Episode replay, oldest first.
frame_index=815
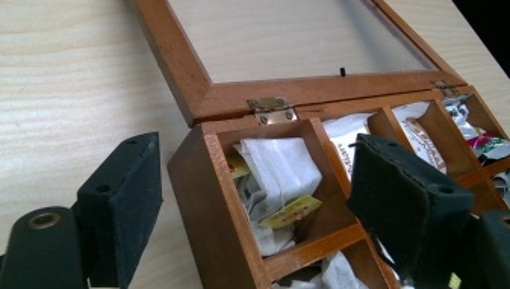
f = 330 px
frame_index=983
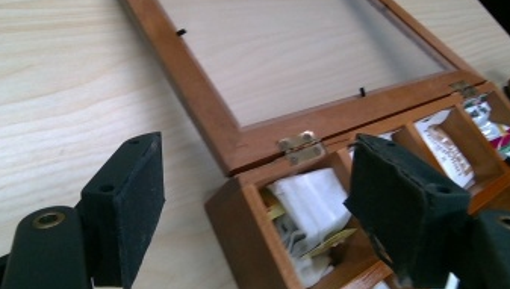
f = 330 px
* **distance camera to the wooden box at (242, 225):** 15.1 cm
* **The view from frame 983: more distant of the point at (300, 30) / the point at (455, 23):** The point at (455, 23)
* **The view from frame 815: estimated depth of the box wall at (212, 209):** 13.8 cm
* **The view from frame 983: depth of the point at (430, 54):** 29.4 cm
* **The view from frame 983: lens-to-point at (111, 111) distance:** 18.9 cm
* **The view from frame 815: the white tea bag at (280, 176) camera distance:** 15.1 cm
